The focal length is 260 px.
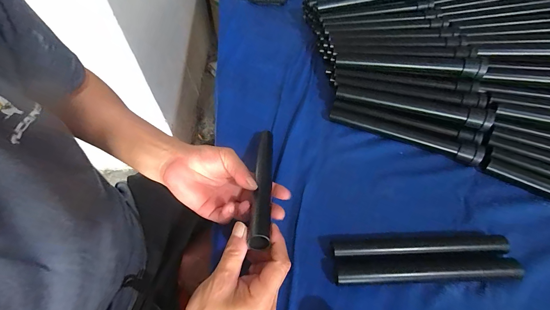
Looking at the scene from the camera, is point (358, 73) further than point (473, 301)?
Yes

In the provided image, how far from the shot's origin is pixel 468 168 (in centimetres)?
41.5

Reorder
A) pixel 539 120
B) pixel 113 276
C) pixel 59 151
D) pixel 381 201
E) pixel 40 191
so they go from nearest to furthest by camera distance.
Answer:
pixel 40 191, pixel 59 151, pixel 113 276, pixel 381 201, pixel 539 120

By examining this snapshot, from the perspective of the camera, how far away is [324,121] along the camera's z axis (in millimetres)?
496

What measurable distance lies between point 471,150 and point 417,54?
0.646 ft

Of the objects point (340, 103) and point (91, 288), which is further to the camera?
point (340, 103)

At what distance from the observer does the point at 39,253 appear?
0.21 meters

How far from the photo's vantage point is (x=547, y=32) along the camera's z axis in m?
0.48

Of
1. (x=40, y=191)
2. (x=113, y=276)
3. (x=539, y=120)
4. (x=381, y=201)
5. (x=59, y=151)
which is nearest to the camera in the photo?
(x=40, y=191)

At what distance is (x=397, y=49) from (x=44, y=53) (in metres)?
0.53

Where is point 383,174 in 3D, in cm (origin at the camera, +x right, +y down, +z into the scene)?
(17.5, 3.1, 42.3)

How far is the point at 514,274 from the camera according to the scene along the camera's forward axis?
1.033 feet

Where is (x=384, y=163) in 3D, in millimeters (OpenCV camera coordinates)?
(180, 14, 433)

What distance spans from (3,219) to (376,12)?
0.68m

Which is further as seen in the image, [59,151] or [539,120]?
[539,120]

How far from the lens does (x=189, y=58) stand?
55.62 inches

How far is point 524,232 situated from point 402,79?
0.29 m

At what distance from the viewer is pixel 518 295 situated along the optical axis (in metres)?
0.31

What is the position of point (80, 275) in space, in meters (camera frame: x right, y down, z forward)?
(-0.188, 0.116, 0.255)

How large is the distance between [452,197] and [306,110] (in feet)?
0.92

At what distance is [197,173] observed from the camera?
0.34 metres

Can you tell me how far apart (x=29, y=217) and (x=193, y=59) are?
1.41 meters

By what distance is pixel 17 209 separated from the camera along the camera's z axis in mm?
195
